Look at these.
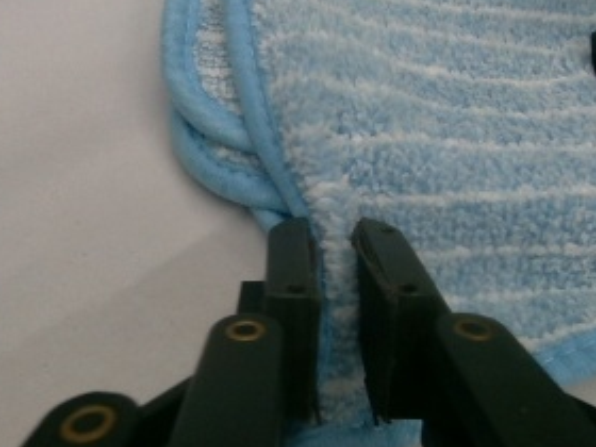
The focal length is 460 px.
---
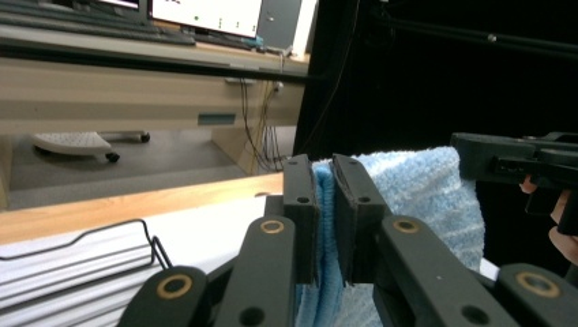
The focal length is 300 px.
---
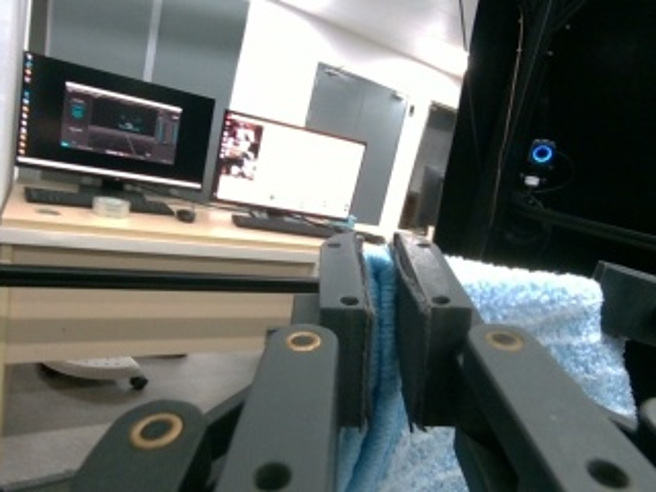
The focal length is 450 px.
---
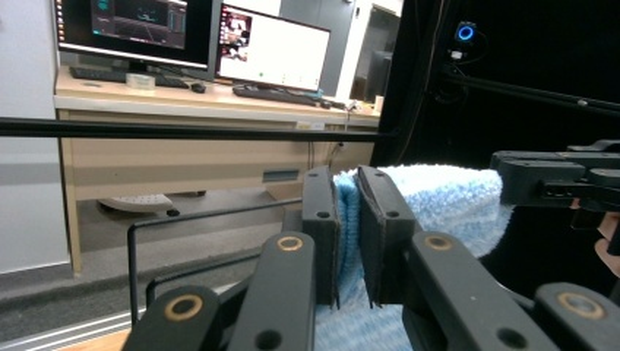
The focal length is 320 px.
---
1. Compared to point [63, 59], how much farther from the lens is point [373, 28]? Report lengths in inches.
162.5
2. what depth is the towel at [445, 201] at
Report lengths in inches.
5.4
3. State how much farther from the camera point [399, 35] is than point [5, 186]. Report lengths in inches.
12.2
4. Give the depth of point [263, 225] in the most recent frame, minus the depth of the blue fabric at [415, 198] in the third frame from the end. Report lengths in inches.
68.1
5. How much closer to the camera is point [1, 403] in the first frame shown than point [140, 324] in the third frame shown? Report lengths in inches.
50.8
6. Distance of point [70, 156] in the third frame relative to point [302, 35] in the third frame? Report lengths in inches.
142.6
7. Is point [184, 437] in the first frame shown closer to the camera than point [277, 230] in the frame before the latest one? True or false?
true
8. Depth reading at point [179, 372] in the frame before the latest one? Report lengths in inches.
76.9
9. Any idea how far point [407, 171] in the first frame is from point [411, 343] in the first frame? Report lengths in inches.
1.5
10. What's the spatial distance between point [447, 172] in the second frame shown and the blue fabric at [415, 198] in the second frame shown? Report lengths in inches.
1.2
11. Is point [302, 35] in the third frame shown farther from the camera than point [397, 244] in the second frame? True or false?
true
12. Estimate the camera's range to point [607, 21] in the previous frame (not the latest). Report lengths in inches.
52.0
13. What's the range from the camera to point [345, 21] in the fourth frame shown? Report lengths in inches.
203.7
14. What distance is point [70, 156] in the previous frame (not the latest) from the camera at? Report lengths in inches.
58.5
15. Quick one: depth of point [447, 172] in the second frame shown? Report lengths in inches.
6.5
